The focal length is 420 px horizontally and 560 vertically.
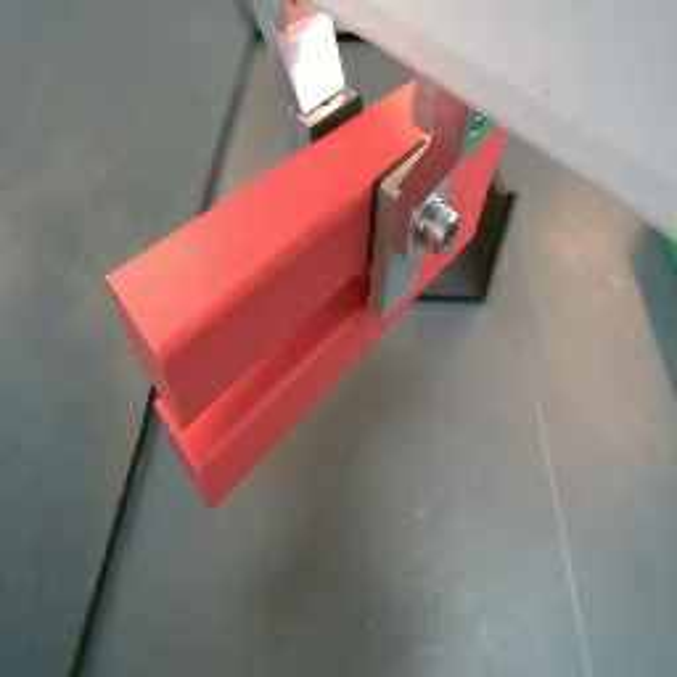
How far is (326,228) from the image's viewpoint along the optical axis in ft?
0.374

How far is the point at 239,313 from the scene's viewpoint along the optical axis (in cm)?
10.2

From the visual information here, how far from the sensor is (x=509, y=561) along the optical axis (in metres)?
0.221

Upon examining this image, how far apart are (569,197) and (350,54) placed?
0.860 feet

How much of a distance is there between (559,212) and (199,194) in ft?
0.978

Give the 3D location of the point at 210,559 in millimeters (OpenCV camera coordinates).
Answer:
(-67, 91, 228)

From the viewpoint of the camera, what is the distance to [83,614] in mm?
207

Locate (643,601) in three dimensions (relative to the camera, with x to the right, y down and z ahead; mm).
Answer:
(160, 100, 210)

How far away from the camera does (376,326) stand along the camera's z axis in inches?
6.57

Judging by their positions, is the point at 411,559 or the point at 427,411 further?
the point at 427,411

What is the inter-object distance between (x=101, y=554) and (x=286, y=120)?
1.065 feet

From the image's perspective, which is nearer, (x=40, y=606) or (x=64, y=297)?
(x=40, y=606)

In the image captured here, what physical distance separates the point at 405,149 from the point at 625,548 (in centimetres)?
20.9

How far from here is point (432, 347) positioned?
11.21 inches

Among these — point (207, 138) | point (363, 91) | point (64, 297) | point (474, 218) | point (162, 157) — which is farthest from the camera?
point (363, 91)

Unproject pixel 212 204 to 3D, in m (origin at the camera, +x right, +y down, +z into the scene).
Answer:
(-0.102, -0.089, 0.359)

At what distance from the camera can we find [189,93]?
0.375 meters

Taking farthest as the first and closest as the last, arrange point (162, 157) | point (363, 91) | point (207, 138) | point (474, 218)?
point (363, 91) > point (207, 138) > point (162, 157) > point (474, 218)

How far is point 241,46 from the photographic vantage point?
0.458 metres

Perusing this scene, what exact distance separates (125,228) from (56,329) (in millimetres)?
75

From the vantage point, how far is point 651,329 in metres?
0.284

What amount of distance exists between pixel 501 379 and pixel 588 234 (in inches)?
5.39
